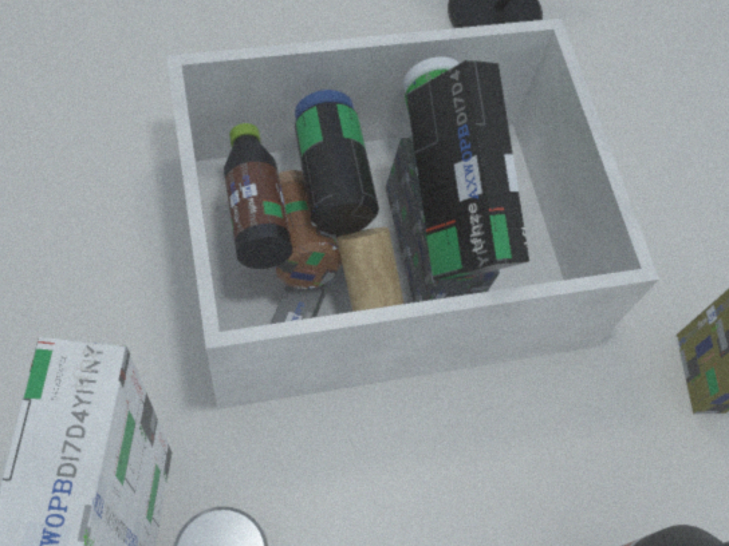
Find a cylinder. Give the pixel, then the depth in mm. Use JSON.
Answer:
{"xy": [370, 269], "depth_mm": 813}

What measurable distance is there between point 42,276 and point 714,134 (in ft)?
2.617

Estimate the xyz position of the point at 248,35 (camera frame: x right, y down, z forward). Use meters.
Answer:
(-0.141, -0.289, 1.061)

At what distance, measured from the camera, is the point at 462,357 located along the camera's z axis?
2.842 feet

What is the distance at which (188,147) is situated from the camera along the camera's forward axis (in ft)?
2.576

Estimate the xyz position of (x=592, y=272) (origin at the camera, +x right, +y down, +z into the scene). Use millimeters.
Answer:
(230, -1, 876)

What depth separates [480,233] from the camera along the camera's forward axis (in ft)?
2.413

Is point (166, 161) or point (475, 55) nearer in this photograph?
point (475, 55)

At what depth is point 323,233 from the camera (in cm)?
83.3

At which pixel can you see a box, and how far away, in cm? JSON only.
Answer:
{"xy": [467, 171], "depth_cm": 74.5}

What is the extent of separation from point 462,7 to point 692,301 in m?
0.454

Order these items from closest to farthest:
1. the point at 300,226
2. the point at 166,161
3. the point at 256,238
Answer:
the point at 256,238, the point at 300,226, the point at 166,161

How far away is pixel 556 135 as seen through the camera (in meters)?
0.917

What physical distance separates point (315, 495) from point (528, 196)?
1.365ft

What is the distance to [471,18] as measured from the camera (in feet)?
3.555

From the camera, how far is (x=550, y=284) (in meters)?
0.760

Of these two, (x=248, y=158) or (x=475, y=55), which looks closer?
(x=248, y=158)

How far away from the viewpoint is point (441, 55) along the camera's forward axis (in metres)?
0.890

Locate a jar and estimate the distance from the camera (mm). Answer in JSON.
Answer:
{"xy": [334, 163], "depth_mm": 804}

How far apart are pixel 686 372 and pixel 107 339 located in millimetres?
600
